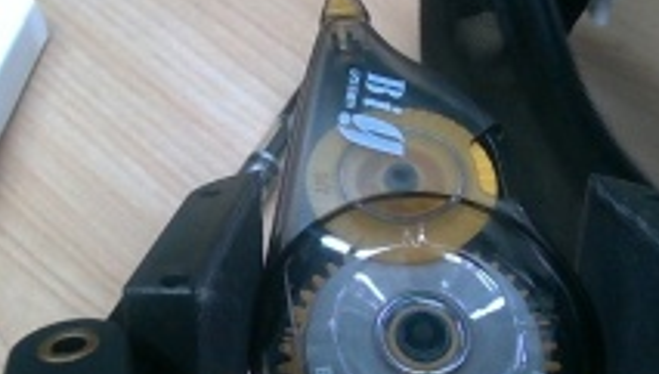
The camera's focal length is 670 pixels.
Question: What's the spatial distance between the correction tape located at [406, 323] and the surface at [635, 205] (metres)?
Answer: 0.035

Question: Depth of the correction tape located at [406, 323] from the viewer (metres)?
Answer: 0.087

Question: Which of these is closer to the viewer: the surface at [416, 310] or the surface at [190, 91]?
Answer: surface at [416, 310]

Question: What's the range from the camera to the surface at [323, 357] (metres)?
Answer: 0.087

Question: Could you work out the distance between the surface at [323, 357] and the surface at [416, 310] (metres)?
Answer: 0.013

